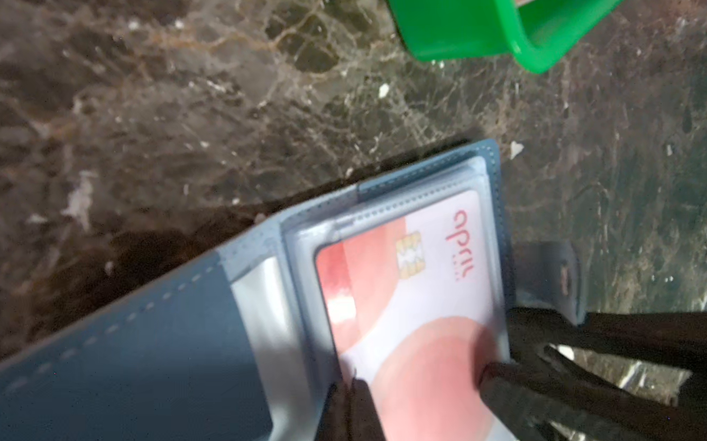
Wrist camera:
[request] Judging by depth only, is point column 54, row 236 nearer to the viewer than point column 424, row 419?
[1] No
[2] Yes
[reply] [2] Yes
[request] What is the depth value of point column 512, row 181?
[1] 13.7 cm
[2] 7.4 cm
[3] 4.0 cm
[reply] [1] 13.7 cm
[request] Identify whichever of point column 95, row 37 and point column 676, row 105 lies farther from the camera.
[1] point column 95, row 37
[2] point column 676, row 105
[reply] [2] point column 676, row 105
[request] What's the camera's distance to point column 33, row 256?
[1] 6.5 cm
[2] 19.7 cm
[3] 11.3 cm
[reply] [1] 6.5 cm
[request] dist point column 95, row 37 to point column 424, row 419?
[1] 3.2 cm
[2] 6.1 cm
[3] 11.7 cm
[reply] [3] 11.7 cm
